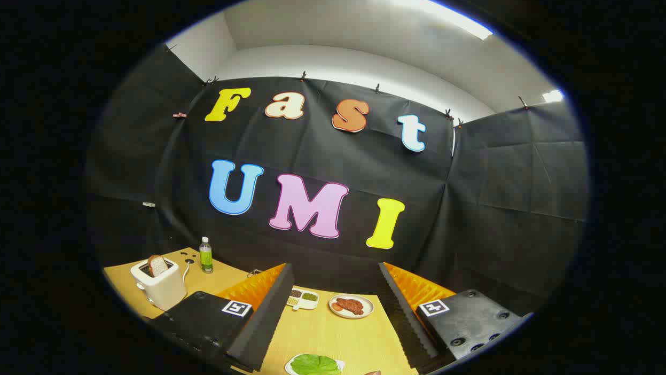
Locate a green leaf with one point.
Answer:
[315,366]

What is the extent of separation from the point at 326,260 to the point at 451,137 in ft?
3.756

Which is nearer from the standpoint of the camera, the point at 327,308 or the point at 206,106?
the point at 327,308

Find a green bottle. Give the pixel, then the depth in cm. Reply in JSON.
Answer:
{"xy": [206, 255], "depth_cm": 59.8}

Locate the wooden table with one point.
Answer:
(334, 333)

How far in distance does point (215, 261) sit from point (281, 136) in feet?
2.882

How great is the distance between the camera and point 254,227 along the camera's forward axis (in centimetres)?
80.9

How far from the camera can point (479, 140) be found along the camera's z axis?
718 millimetres

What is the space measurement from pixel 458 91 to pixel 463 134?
2.413 ft

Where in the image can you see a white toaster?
[158,286]

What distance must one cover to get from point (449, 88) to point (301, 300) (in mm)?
1992

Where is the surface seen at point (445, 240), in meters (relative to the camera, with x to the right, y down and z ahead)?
(0.639, 0.339, 0.803)

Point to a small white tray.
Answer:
(289, 368)

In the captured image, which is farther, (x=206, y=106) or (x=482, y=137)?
(x=206, y=106)

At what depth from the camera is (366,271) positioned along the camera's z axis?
0.814 metres

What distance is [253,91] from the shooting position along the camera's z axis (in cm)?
88.8

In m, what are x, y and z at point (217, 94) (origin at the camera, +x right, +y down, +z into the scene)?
(-0.843, -0.786, 0.878)

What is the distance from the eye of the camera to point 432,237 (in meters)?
0.849

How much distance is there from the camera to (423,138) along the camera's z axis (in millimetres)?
905

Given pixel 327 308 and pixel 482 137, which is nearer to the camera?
pixel 327 308

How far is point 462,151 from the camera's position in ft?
2.756

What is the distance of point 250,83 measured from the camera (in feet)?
2.935
